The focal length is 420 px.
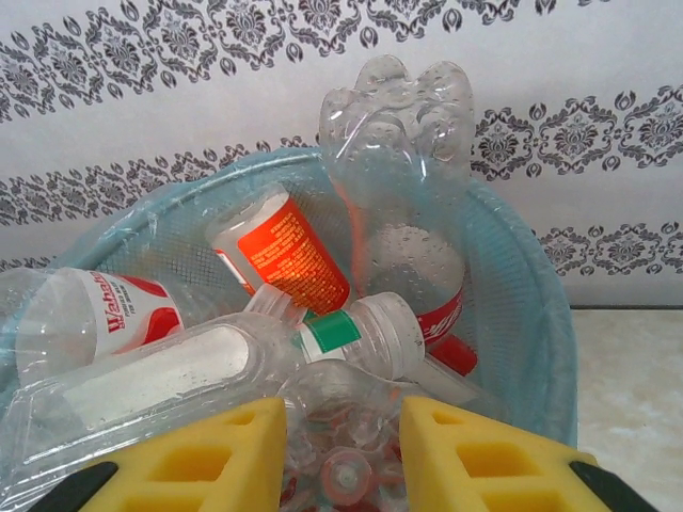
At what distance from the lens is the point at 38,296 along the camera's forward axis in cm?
19.1

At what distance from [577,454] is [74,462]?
19.1 centimetres

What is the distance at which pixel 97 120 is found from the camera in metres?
0.408

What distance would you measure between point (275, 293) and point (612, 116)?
286 mm

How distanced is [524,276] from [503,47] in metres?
0.204

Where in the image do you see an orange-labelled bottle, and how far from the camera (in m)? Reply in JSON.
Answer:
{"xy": [289, 251], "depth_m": 0.243}

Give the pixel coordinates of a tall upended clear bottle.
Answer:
(400, 160)

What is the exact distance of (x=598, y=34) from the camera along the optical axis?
27.8cm

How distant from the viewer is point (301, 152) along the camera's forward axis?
0.875 ft

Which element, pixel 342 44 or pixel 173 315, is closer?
pixel 173 315

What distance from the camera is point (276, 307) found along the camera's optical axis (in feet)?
0.749

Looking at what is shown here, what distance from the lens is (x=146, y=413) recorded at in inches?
7.18

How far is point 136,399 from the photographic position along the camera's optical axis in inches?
7.24

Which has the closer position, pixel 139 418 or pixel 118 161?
pixel 139 418

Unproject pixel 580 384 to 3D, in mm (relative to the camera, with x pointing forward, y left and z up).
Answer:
(400, -229, -119)

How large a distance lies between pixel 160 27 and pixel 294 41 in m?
0.109

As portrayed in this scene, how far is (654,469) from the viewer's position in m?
0.340

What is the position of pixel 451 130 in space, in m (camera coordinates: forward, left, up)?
(0.152, -0.040, 0.047)

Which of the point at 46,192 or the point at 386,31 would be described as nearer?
the point at 386,31
